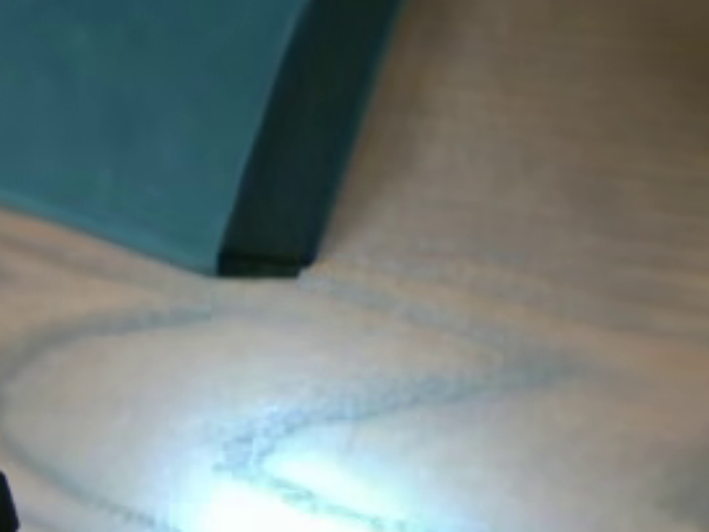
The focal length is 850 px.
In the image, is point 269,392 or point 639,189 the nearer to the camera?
point 639,189

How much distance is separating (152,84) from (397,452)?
0.137 metres

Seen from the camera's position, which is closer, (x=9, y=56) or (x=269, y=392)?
(x=9, y=56)

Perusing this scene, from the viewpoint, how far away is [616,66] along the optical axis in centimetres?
25.6

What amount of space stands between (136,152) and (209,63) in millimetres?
26

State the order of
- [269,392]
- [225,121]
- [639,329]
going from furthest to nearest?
[269,392]
[639,329]
[225,121]

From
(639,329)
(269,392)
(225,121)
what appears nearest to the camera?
(225,121)

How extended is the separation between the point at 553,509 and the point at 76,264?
6.85 inches

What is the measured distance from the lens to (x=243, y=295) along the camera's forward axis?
279mm

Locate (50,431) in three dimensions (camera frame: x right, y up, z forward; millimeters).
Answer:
(-100, -55, 292)

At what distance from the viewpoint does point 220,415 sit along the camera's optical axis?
0.280m

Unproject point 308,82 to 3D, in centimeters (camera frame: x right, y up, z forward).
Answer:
(-1.1, 4.6, 21.1)

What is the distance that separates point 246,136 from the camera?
0.189 m

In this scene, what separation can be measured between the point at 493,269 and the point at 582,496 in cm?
7.4

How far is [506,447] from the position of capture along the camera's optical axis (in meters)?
0.261

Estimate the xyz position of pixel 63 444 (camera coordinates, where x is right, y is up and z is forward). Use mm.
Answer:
(-96, -59, 291)

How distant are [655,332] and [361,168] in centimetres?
10.5

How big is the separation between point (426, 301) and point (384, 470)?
54 mm

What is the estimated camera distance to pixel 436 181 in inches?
10.50

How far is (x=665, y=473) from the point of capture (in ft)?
0.823

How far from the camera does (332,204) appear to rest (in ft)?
0.896

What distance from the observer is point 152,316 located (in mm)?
285

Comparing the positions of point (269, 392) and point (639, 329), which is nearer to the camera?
point (639, 329)
